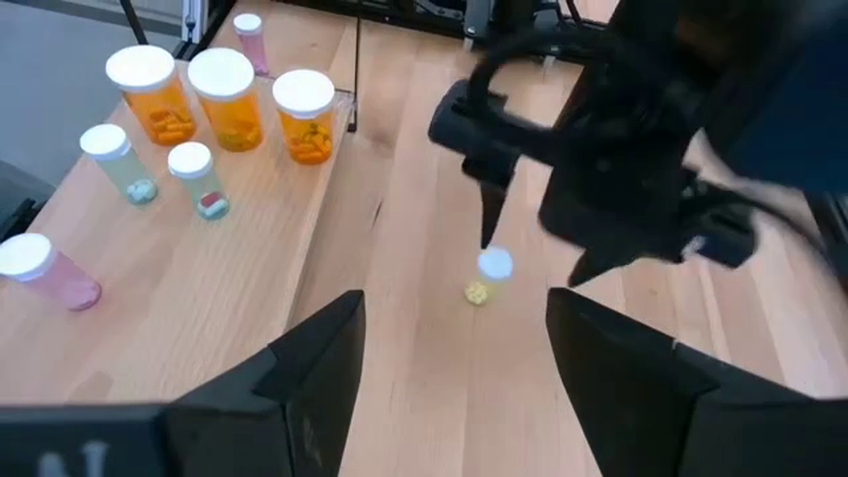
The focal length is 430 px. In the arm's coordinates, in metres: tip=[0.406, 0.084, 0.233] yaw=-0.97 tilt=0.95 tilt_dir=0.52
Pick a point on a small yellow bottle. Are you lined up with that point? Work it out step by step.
Small yellow bottle: at (496, 259)
Where the gripper would land, going straight down: (402, 442)
Error right in the picture ≈ 0.063 m
Error up in the picture ≈ 0.120 m
Picture right, in the arm's axes = (cos(yaw), sin(yaw)) = (cos(-0.97), sin(-0.97)) = (0.565, -0.825)
Picture up, in the arm's axes = (-sin(yaw), cos(yaw)) = (0.825, 0.565)
Move = error right × picture right + error up × picture up = 0.063 × (0.565, -0.825) + 0.120 × (0.825, 0.565) = (0.135, 0.016) m
Goal = tip + move = (0.406, 0.084) + (0.135, 0.016) = (0.541, 0.100) m
Distance to move = √(0.135² + 0.016²) = 0.136 m
Lined up (within 0.02 m)? 0.136 ≥ 0.02, so no
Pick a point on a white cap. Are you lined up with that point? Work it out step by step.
White cap: at (305, 90)
Where the gripper would land, going straight down: (402, 442)
Error right in the picture ≈ -0.088 m
Error up in the picture ≈ 0.223 m
Picture right, in the arm's axes = (cos(yaw), sin(yaw)) = (cos(-0.97), sin(-0.97)) = (0.565, -0.825)
Picture up, in the arm's axes = (-sin(yaw), cos(yaw)) = (0.825, 0.565)
Move = error right × picture right + error up × picture up = -0.088 × (0.565, -0.825) + 0.223 × (0.825, 0.565) = (0.134, 0.199) m
Goal = tip + move = (0.406, 0.084) + (0.134, 0.199) = (0.540, 0.283) m
Distance to move = √(0.134² + 0.199²) = 0.240 m
Lined up (within 0.02 m)? 0.240 ≥ 0.02, so no
